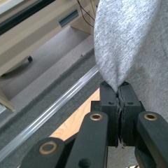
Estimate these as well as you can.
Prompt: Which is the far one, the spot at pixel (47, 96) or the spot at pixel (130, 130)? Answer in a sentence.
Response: Comparing the spot at pixel (130, 130) and the spot at pixel (47, 96), the more distant object is the spot at pixel (47, 96).

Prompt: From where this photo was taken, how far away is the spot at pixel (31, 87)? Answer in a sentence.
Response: The photo places the spot at pixel (31, 87) at a depth of 5.0 feet.

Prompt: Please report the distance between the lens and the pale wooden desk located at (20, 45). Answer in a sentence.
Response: The range from the camera to the pale wooden desk located at (20, 45) is 4.0 feet.

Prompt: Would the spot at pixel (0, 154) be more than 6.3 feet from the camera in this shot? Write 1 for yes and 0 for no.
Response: 0

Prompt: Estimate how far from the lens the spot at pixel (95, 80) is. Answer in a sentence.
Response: The spot at pixel (95, 80) appears at a camera distance of 4.4 feet.

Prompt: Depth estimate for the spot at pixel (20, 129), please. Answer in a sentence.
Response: In camera coordinates, the spot at pixel (20, 129) has a depth of 4.1 feet.

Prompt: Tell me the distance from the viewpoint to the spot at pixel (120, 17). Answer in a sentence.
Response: In this image, the depth of the spot at pixel (120, 17) is roughly 0.3 feet.

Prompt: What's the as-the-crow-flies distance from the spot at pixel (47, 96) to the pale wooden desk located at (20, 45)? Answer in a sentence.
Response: The estimated distance from the pale wooden desk located at (20, 45) to the spot at pixel (47, 96) is 1.6 feet.

